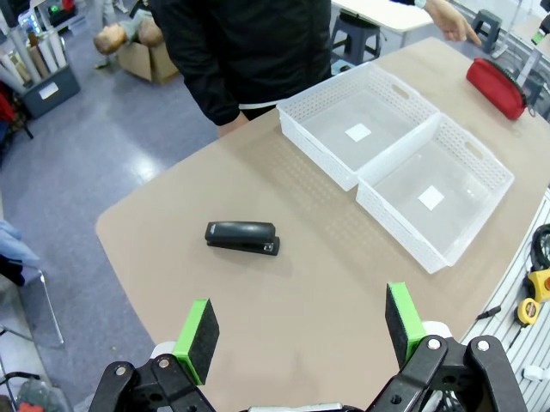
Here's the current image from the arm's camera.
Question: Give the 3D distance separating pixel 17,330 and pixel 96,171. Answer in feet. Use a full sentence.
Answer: From pixel 17,330 to pixel 96,171 it is 4 feet.

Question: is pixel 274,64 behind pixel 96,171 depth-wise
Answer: No.

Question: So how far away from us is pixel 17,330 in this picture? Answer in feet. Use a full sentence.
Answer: Pixel 17,330 appears at a camera distance of 4 feet.

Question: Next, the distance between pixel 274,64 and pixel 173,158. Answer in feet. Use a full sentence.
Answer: distance from pixel 274,64 to pixel 173,158 is roughly 4 feet

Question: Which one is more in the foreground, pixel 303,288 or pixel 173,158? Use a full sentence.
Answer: Of pixel 173,158 and pixel 303,288, the one nearer the lens is pixel 303,288.

